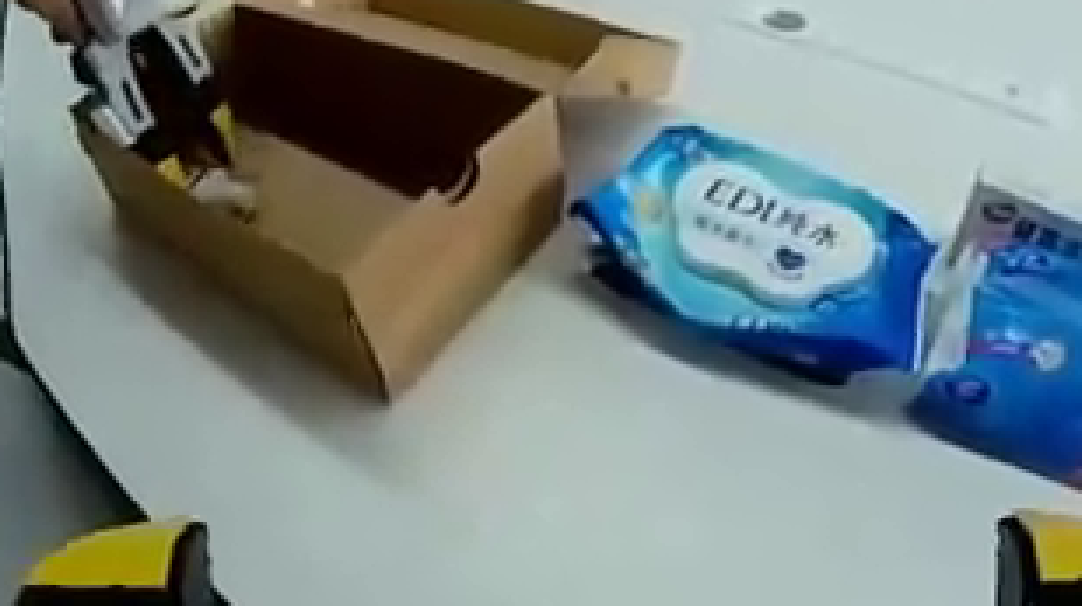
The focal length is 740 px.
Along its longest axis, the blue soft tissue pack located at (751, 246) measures 0.17 m.
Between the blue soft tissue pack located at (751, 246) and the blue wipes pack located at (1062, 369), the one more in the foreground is the blue wipes pack.
